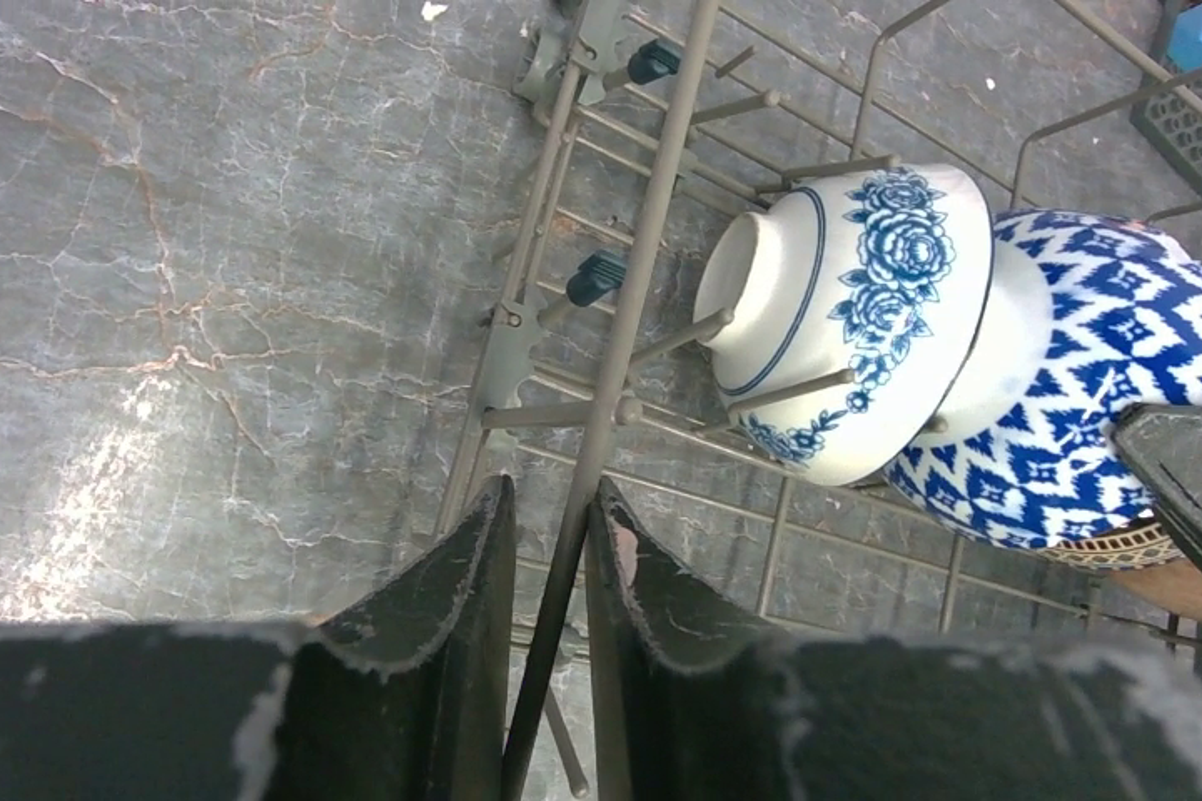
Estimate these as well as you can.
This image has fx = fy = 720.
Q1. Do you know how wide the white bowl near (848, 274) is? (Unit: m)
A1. About 0.087 metres

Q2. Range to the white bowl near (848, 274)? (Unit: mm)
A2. About 214 millimetres

